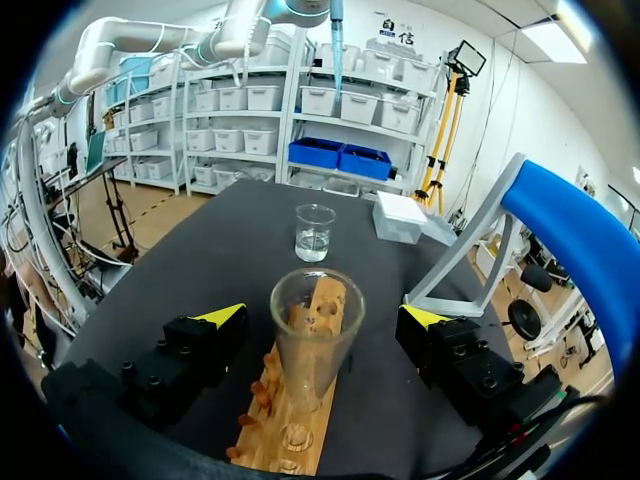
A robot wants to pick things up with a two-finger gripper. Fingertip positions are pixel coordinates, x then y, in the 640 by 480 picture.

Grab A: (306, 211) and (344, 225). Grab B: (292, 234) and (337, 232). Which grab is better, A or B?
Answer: B

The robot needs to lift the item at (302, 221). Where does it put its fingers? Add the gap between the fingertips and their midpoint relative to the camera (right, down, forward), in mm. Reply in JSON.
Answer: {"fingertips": [[288, 225], [337, 232]], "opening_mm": 85, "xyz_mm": [-19, -8, 359]}

